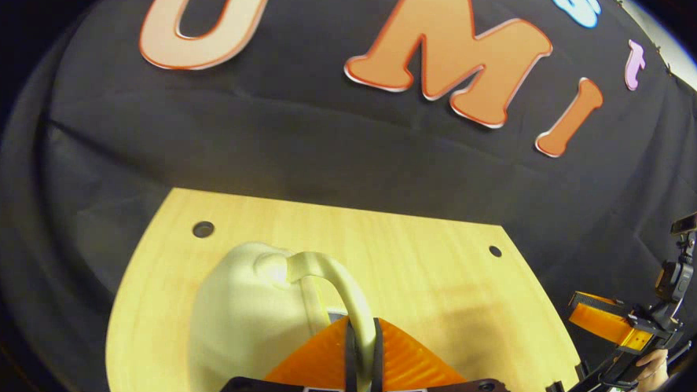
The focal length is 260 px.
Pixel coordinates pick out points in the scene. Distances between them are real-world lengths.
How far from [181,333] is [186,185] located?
0.415 meters

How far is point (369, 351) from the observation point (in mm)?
103

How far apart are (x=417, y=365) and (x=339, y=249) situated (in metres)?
0.409

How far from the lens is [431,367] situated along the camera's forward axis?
0.077 metres

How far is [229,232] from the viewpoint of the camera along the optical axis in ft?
1.504

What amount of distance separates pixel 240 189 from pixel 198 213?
0.118m

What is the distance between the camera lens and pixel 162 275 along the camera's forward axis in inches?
13.78

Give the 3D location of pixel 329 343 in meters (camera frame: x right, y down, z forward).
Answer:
(-0.011, 0.082, 0.104)

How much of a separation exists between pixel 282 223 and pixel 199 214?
198mm

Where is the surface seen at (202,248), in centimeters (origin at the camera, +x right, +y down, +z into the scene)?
(-28.3, 10.8, 41.6)

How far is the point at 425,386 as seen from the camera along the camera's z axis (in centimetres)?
6.3

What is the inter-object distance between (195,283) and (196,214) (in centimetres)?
19.5

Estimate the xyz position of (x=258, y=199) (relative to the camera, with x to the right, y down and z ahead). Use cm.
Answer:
(-21.2, 0.8, 56.3)

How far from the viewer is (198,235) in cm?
44.4

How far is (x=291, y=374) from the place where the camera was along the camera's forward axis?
7.6 centimetres

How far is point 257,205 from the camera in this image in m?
0.541

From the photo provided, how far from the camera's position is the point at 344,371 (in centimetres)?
7.8
